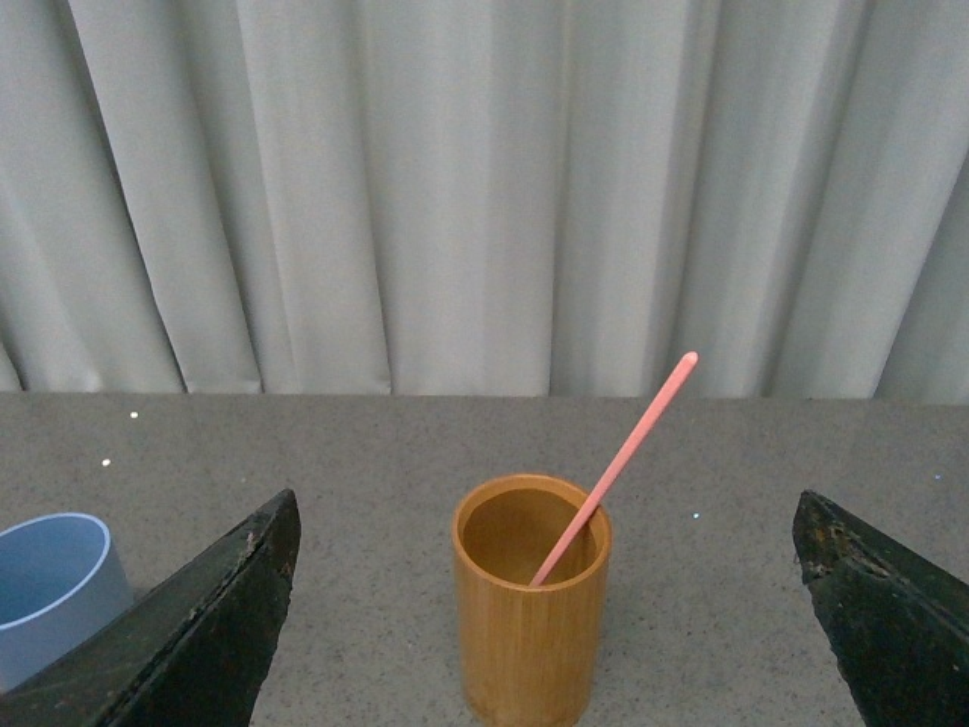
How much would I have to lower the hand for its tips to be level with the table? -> The tips are 28.4 centimetres up.
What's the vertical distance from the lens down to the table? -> The camera is at 35.4 centimetres.
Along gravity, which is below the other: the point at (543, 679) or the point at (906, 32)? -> It's the point at (543, 679).
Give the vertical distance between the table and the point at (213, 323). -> It's 8.7 centimetres up.
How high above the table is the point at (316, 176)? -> It's 23.4 centimetres up.
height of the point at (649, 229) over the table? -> It's 18.1 centimetres up.
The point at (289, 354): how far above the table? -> It's 4.4 centimetres up.
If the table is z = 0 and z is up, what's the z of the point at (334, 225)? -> It's 18.9 centimetres up.
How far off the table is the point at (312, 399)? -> It's 0.0 centimetres up.
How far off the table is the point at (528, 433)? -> It's 0.0 centimetres up.
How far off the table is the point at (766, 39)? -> Its height is 33.9 centimetres.
